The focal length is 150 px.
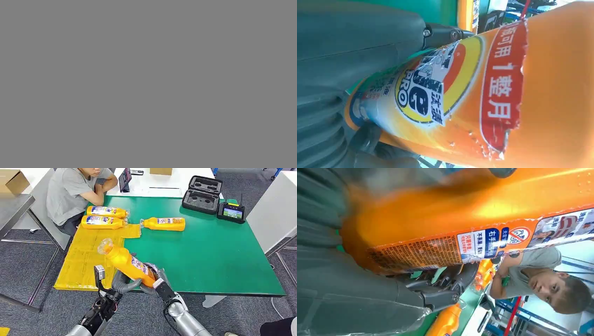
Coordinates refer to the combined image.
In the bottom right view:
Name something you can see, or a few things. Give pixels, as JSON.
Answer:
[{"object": "bottle", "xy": [472, 203]}]

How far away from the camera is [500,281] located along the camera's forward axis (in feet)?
3.289

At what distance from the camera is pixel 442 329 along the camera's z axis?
0.458m

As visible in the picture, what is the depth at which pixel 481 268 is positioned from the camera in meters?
0.559

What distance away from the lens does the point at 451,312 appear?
0.489 m
